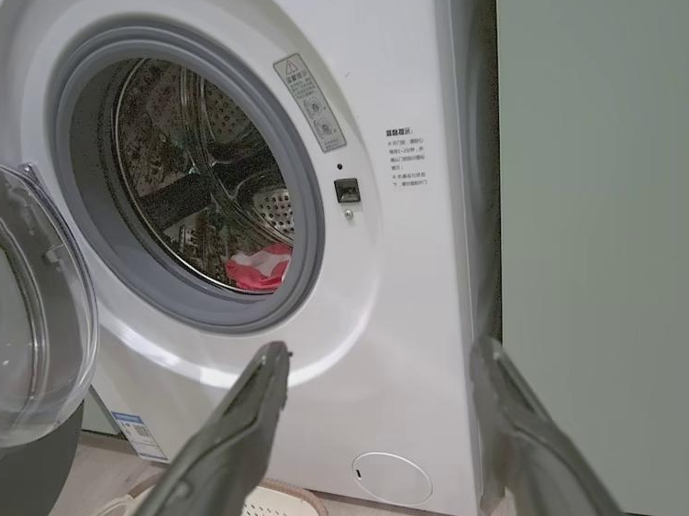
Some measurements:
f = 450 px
**Find the distance between pixel (326, 335) and the camera. I need it in cm. Roughly is fine.**
52 centimetres

**Give a pixel on the steel drum, and its distance along the optical axis in cm.**
(202, 179), 81 centimetres

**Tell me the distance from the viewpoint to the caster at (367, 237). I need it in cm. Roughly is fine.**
I can't spot any caster.

**Where in the image do you see the grey gasket, and how far from the camera (in cm)?**
(311, 225), 45 centimetres

**How far into the scene is pixel (673, 342), counting from the camera, in cm? Roughly is fine.**
37 centimetres

